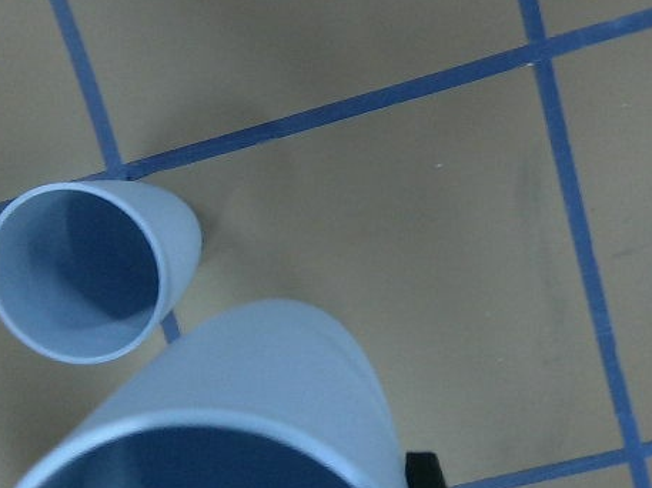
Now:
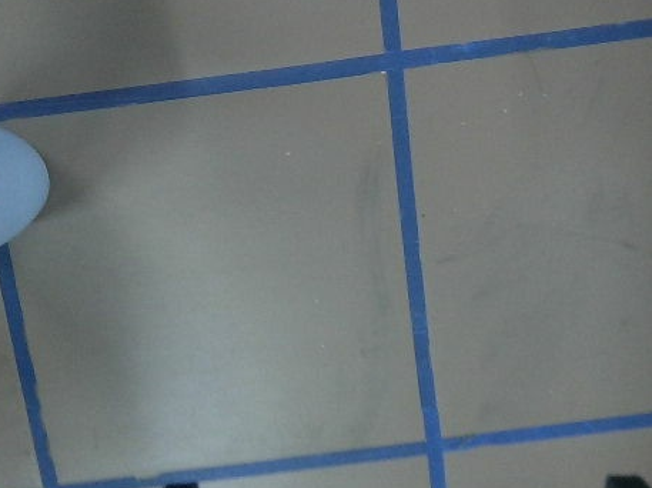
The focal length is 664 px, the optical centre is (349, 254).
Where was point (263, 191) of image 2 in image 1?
[417, 209]
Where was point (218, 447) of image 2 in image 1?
hidden
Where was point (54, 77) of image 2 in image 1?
[194, 126]
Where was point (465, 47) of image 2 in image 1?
[617, 22]
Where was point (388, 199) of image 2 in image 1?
[552, 196]
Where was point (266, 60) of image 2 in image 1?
[404, 72]
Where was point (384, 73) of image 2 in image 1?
[530, 65]
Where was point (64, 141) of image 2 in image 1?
[211, 189]
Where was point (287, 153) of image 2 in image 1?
[438, 165]
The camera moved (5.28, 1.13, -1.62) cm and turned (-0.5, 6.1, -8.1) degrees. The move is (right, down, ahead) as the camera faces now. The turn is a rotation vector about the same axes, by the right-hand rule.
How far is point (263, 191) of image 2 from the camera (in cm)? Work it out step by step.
Match in image 1: (417, 209)
Lens distortion: small
Corrected for the turn = (417, 209) rotated by (0.5, -6.1, 8.1) degrees = (352, 208)
Parallax in x = 352 - 263 = 89 px
Pixels from centre = 352 - 349 = 3 px
Depth = (focal length * move right - pixels from centre * move ahead) / parallax = (664 * 5.28 - 3 * (-1.62)) / 89 = (3505.92 - (-4.86)) / 89 = 3510.78 / 89 = 39.4 cm
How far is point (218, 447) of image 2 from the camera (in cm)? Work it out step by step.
Match in image 1: hidden, so can't triangulate
Estimated depth ≈ 41.8 cm
